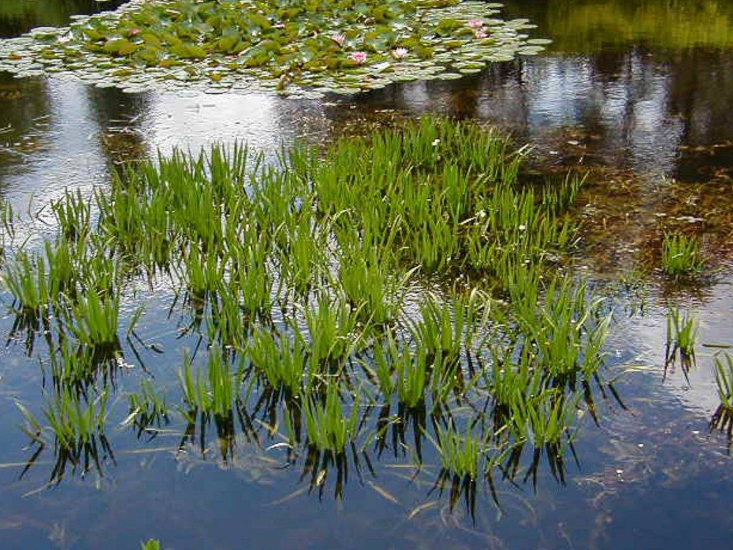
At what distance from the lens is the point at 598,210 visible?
407 cm

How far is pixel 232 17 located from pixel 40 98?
2183 mm

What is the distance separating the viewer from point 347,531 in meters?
2.25

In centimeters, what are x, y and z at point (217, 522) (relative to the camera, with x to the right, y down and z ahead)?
(-34, 57, 228)

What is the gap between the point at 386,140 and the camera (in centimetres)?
448

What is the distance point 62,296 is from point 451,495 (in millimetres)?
1604

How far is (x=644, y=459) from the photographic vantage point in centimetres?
244

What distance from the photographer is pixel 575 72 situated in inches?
256

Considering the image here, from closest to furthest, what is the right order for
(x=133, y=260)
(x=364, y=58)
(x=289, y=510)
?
1. (x=289, y=510)
2. (x=133, y=260)
3. (x=364, y=58)

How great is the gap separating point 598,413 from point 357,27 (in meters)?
5.75

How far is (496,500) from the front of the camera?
2.31 metres

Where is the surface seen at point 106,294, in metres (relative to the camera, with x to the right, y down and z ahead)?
(-0.83, 0.06, 3.14)

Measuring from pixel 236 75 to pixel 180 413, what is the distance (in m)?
4.33

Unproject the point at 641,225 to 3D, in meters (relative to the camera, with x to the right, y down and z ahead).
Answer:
(1.08, -0.20, 3.90)

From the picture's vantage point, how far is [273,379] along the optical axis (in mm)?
2724

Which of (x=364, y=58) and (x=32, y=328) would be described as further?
(x=364, y=58)

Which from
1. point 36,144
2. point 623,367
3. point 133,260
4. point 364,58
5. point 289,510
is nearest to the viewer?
point 289,510

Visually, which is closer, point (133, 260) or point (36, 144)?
point (133, 260)

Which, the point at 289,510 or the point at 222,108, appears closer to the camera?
the point at 289,510

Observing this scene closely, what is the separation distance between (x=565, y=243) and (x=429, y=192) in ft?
2.23

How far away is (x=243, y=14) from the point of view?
27.1 feet

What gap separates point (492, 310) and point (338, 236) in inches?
28.2

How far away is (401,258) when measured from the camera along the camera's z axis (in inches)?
144
